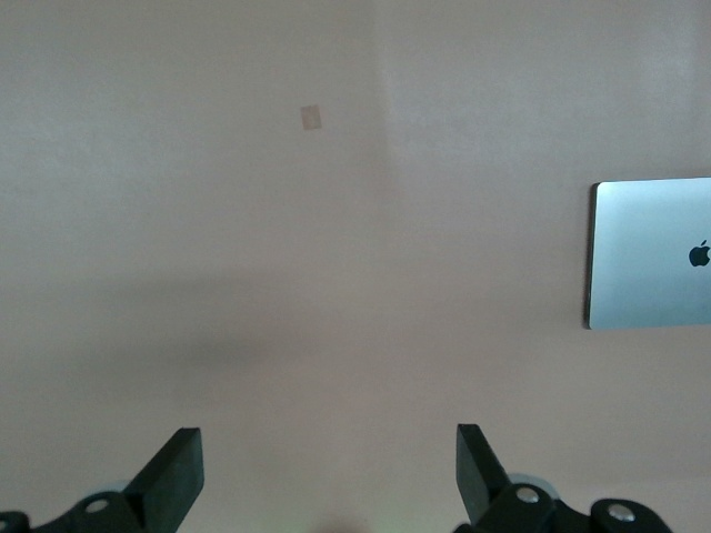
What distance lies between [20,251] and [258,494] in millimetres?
481

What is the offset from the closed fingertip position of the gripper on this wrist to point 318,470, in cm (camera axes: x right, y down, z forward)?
(-5.1, 23.9, 48.5)

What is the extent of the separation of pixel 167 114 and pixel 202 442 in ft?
1.514

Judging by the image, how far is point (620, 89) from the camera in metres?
0.561

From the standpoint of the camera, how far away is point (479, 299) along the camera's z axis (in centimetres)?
60.8

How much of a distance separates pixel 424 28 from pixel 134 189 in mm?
427

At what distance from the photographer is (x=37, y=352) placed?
0.598m

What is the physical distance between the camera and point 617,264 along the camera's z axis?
601 millimetres

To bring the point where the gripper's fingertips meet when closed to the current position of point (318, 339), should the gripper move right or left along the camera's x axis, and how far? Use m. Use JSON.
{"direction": "left", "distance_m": 0.047}

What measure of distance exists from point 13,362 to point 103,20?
0.474 metres

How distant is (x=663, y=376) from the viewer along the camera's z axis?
2.108 feet

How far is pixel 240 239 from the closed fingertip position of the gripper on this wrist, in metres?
0.454

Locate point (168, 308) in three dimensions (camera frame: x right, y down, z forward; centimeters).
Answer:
(-26.4, 5.1, 59.3)

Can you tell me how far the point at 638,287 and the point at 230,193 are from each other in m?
0.582

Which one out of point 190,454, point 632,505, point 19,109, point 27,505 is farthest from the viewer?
point 27,505

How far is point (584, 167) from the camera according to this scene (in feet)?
1.899

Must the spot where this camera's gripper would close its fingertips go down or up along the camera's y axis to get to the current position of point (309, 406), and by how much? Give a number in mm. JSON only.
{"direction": "down", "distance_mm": 136}

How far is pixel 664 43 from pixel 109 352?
85.3cm

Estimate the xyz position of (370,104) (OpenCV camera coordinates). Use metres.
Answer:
(0.015, -0.214, 0.553)

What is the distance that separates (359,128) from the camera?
1.831 feet

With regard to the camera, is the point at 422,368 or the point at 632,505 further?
the point at 422,368

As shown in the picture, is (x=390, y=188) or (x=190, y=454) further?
(x=390, y=188)

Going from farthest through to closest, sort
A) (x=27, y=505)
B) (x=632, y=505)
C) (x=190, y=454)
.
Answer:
1. (x=27, y=505)
2. (x=190, y=454)
3. (x=632, y=505)

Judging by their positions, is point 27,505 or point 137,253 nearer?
point 137,253

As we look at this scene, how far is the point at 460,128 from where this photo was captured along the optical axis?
563 mm

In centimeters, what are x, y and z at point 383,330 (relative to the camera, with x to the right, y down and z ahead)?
(3.5, 8.4, 61.1)

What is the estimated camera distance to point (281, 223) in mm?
578
